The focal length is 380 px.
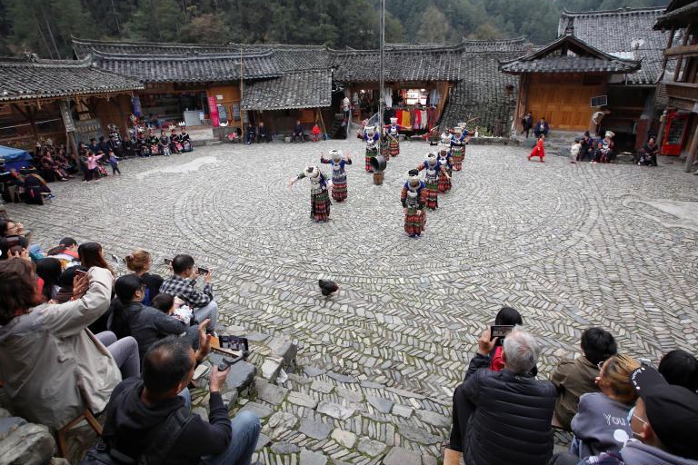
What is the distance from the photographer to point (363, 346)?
19.3 feet

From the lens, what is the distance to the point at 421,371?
5337 mm

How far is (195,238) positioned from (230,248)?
1.23 meters

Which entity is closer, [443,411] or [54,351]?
[54,351]

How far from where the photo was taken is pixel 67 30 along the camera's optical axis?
39.9m

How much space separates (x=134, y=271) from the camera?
5.02 metres

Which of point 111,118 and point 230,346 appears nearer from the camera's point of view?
point 230,346

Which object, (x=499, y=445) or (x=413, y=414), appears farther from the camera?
(x=413, y=414)

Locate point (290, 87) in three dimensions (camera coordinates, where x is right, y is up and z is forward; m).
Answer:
(-3.51, 8.74, 23.00)

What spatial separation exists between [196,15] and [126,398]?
177ft

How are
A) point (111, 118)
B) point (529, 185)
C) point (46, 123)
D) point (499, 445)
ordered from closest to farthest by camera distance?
1. point (499, 445)
2. point (529, 185)
3. point (46, 123)
4. point (111, 118)

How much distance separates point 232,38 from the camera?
43892 millimetres

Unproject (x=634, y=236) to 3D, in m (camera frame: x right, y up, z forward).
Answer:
(6.94, -0.09, 9.15)

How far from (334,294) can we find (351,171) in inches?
359

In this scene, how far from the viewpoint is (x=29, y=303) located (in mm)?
2965

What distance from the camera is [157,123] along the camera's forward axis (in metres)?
27.6

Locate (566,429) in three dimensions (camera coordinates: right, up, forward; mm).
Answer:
(2130, -1919, 3740)

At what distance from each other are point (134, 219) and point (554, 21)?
8308 cm

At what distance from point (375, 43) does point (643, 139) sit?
34.8m

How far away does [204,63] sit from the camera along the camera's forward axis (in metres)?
23.9

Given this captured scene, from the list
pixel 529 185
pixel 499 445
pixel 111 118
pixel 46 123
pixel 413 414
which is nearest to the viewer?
pixel 499 445

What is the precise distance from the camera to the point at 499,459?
2980 mm

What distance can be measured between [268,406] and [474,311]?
3.83m
